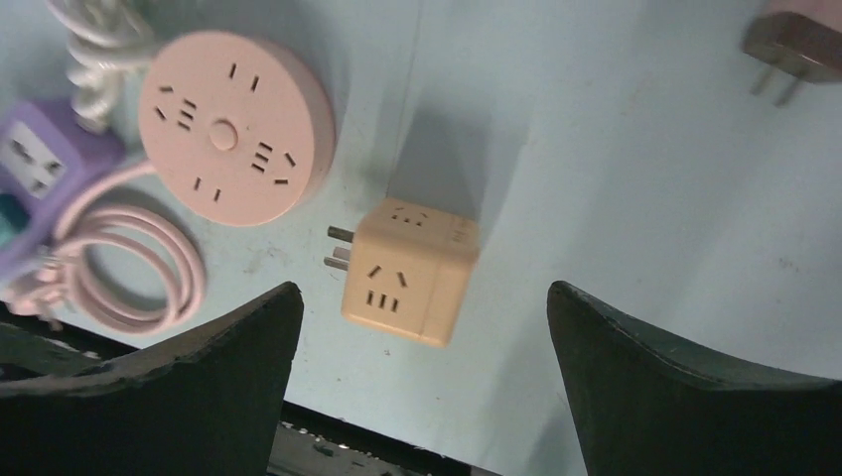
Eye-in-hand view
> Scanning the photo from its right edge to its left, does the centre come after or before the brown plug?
after
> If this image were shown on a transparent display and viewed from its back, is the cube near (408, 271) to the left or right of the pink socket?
left
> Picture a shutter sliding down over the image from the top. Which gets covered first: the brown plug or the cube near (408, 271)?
the brown plug
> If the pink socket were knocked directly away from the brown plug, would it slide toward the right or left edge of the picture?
left
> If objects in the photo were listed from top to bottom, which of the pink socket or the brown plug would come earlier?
the brown plug
